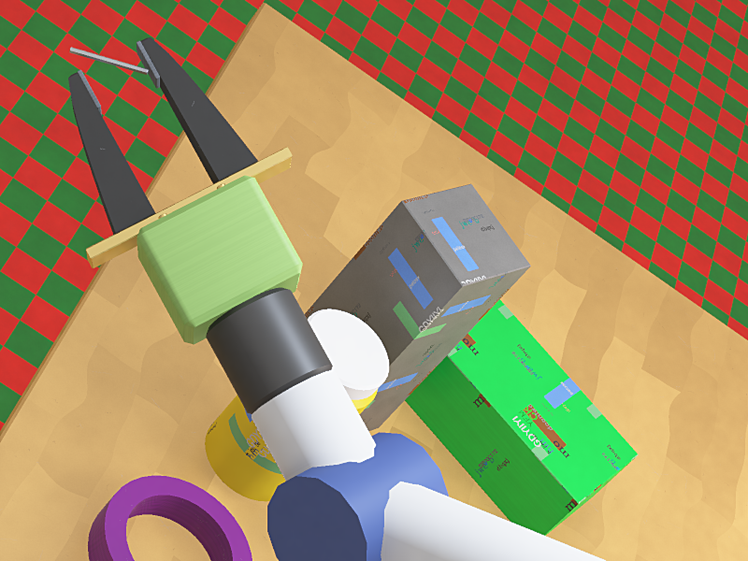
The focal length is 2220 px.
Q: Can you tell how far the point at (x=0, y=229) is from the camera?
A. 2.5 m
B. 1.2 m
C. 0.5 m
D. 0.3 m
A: A.
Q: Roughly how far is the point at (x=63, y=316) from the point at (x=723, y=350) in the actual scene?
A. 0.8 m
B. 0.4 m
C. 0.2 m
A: A.
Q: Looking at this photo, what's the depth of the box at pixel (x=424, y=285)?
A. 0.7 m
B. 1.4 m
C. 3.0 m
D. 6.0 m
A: B.
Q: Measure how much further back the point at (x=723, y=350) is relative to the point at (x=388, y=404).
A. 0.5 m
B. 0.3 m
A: B.
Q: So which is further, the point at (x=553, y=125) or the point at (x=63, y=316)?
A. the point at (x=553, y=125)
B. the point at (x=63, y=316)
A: A.
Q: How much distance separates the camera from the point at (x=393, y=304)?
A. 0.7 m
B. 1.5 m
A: B.
